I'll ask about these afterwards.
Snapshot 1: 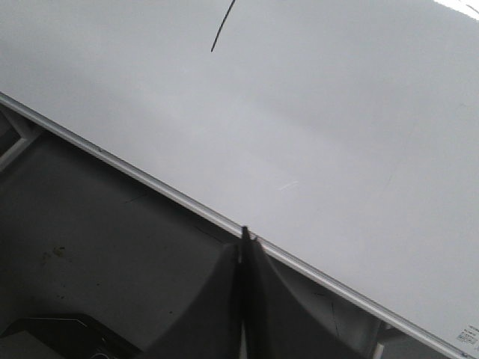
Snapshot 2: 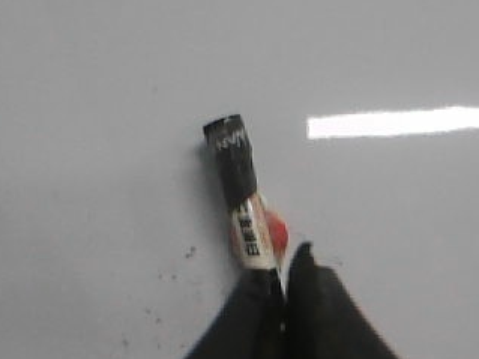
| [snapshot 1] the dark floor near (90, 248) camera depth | 118 centimetres |
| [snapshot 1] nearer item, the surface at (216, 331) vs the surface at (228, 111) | The surface at (216, 331) |
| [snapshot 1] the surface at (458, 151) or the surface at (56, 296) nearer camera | The surface at (458, 151) |
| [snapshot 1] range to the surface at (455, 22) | 31 centimetres |
